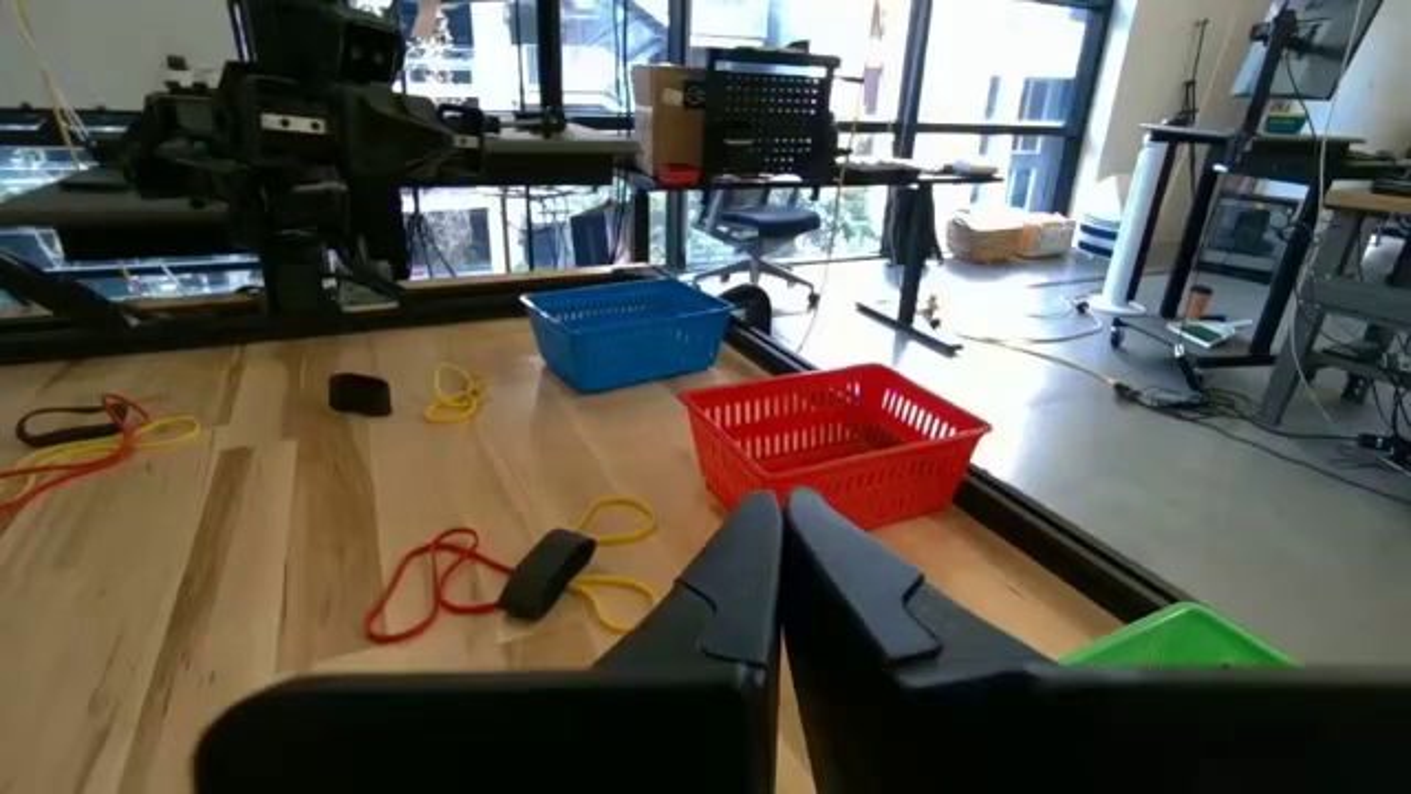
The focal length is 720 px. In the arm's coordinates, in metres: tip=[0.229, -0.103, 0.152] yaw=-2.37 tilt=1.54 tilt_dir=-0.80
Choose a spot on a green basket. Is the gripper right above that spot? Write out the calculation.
Green basket: at (1178, 638)
Spot straight below the gripper: below the image
Offset right in the image ~ 0.165 m
Offset up in the image ~ 0.113 m
Image right, in the arm's axes = (cos(yaw), sin(yaw)) = (cos(-2.37), sin(-2.37)) = (-0.717, -0.697)
Image up, in the arm's axes = (-sin(yaw), cos(yaw)) = (0.697, -0.717)
Move = offset right * image right + offset up * image up = 0.165 * (-0.717, -0.697) + 0.113 * (0.697, -0.717) = (-0.040, -0.196) m
New position = tip + move = (0.229, -0.103) + (-0.040, -0.196) = (0.189, -0.299) m
Distance to move = sqrt((-0.040)**2 + (-0.196)**2) = 0.200 m
Lined up (within 0.02 m)? 0.200 >= 0.02, so no
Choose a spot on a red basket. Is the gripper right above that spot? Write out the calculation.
Red basket: at (845, 431)
Spot straight below the gripper: below the image
Offset right in the image ~ 0.084 m
Offset up in the image ~ 0.355 m
Image right, in the arm's axes = (cos(yaw), sin(yaw)) = (cos(-2.37), sin(-2.37)) = (-0.717, -0.697)
Image up, in the arm's axes = (-sin(yaw), cos(yaw)) = (0.697, -0.717)
Move = offset right * image right + offset up * image up = 0.084 * (-0.717, -0.697) + 0.355 * (0.697, -0.717) = (0.187, -0.313) m
New position = tip + move = (0.229, -0.103) + (0.187, -0.313) = (0.416, -0.416) m
Distance to move = sqrt(0.187**2 + (-0.313)**2) = 0.365 m
Lined up (within 0.02 m)? 0.365 >= 0.02, so no
